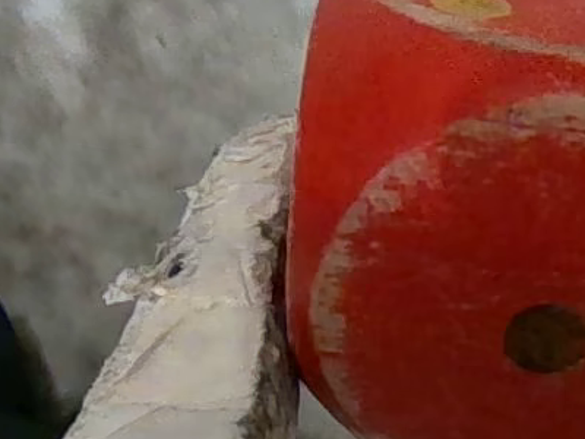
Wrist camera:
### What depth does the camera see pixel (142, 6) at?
500 mm

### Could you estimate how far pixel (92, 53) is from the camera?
515 mm

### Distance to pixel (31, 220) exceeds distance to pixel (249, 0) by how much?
74 mm

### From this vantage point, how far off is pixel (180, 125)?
523 mm

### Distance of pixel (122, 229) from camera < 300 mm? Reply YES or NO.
NO

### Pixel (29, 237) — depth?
567 mm

